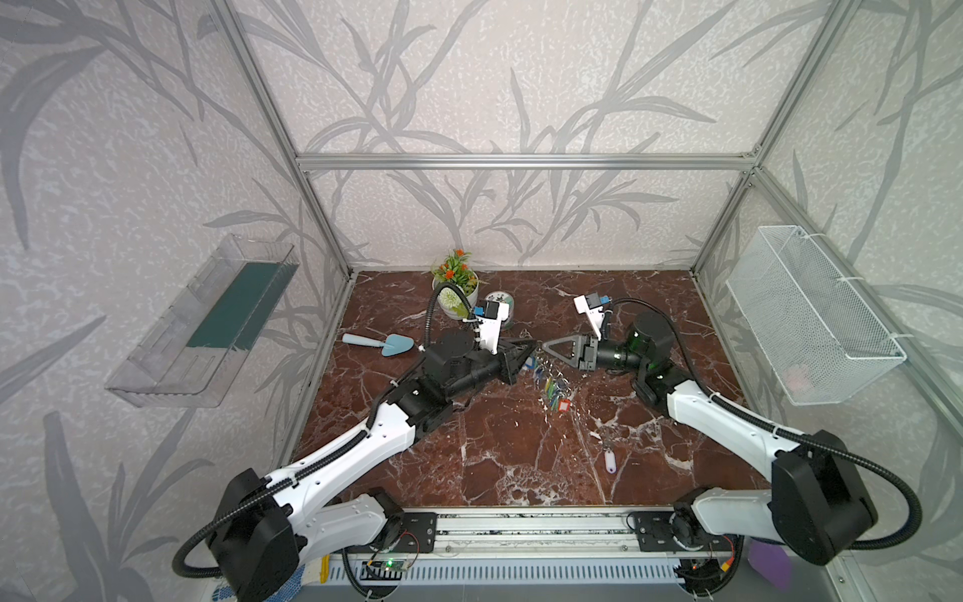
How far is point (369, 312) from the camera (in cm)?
112.8
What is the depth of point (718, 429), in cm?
52.9
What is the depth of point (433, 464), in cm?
84.1
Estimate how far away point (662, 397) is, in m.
0.610
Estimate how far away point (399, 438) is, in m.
0.524
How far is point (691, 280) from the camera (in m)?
1.233
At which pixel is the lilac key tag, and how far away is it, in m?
(610, 460), 0.849 m
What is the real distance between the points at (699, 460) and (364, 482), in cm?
75.7
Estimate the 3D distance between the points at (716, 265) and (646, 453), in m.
0.682
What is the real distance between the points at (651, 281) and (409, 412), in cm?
94.3
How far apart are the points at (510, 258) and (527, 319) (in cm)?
25.1
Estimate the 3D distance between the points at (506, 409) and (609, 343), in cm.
36.2
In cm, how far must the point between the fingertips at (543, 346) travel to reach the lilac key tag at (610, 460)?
34.8
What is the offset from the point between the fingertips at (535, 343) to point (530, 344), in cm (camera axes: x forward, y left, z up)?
-1.3, 1.2, 0.0
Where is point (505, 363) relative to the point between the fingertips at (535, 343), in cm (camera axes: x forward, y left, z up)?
-8.6, 5.9, -2.5
